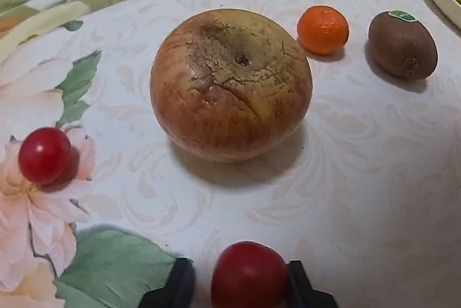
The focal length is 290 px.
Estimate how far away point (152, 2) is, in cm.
21.0
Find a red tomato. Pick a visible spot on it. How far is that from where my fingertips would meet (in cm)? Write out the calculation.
Where the fingertips would meet: pixel (239, 269), depth ≈ 13.1 cm
Red tomato: pixel (247, 289), depth ≈ 10.3 cm
Ahead = object depth - fingertip depth = 10.3 - 13.1 = -2.8 cm
Right of the fingertips ≈ 0.3 cm
Down from the fingertips ≈ 0.0 cm
Straight-line distance = √(ahead² + right² + down²) = √((-2.8)² + 0.3² + 0.0²) = 2.8 cm
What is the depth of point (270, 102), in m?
0.10
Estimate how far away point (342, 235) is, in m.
0.13
